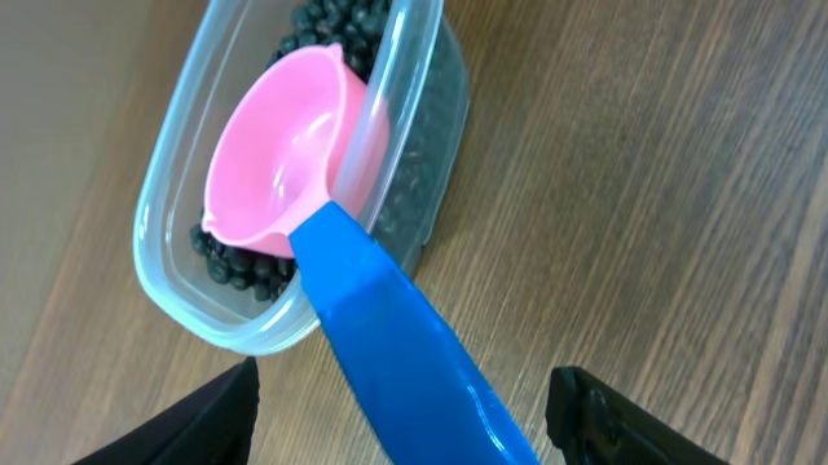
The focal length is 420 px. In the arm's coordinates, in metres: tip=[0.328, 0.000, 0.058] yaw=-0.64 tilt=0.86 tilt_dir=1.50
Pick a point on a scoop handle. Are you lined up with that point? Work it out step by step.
Scoop handle: at (387, 322)
Going straight down, the gripper lands at: (408, 385)
Gap right in the picture ≈ 0.004 m
Gap up in the picture ≈ 0.013 m
Picture right, in the arm's axes = (cos(yaw), sin(yaw)) = (cos(-0.64), sin(-0.64)) = (0.802, -0.597)
Picture up, in the arm's axes = (-sin(yaw), cos(yaw)) = (0.597, 0.802)
Move = gap right × picture right + gap up × picture up = 0.004 × (0.802, -0.597) + 0.013 × (0.597, 0.802) = (0.011, 0.008) m
Target = tip + move = (0.328, 0.000) + (0.011, 0.008) = (0.339, 0.008) m
Distance to move = √(0.011² + 0.008²) = 0.014 m
Lined up (within 0.02 m)? 0.014 < 0.02, so yes
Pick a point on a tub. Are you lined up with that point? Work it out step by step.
Tub: at (161, 279)
Going straight down, the gripper lands at: (408, 385)
Gap right in the picture ≈ -0.112 m
Gap up in the picture ≈ 0.032 m
Picture right, in the arm's axes = (cos(yaw), sin(yaw)) = (cos(-0.64), sin(-0.64)) = (0.802, -0.597)
Picture up, in the arm's axes = (-sin(yaw), cos(yaw)) = (0.597, 0.802)
Move = gap right × picture right + gap up × picture up = -0.112 × (0.802, -0.597) + 0.032 × (0.597, 0.802) = (-0.071, 0.093) m
Target = tip + move = (0.328, 0.000) + (-0.071, 0.093) = (0.257, 0.093) m
Distance to move = √((-0.071)² + 0.093²) = 0.117 m
Lined up (within 0.02 m)? 0.117 ≥ 0.02, so no
